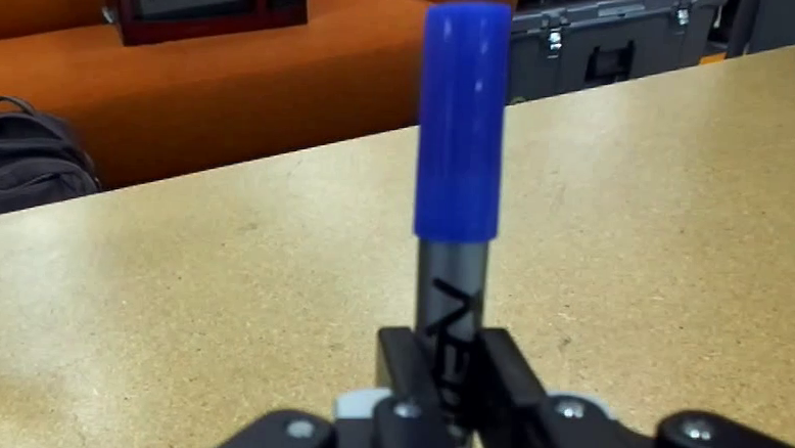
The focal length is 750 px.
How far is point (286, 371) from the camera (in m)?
0.40
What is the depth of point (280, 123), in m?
1.76
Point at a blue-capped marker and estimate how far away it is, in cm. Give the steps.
Position in the image: (466, 27)
Edges: (442, 398), (469, 2)
Size in the image = √((469 − 442)² + (398 − 2)²) = 397 px
Physical size ≈ 7.7 cm
Distance = focal length × physical size ÷ size in the image = 750 × 7.7 ÷ 397 = 14.5 cm
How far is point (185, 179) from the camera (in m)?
0.59
